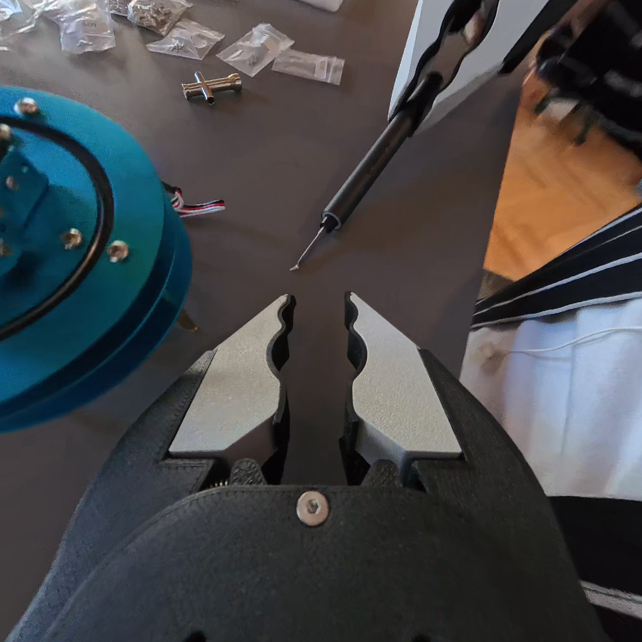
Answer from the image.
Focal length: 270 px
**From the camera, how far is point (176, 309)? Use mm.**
108 millimeters.

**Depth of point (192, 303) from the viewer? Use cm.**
15.9 centimeters or so.

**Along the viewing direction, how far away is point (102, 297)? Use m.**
Point (102, 297) sits about 0.079 meters away.

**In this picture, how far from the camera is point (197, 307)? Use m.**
About 0.159 meters from the camera.

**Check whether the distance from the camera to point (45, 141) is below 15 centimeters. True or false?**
True

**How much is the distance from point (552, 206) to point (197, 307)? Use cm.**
Best guess: 233.0 centimeters.

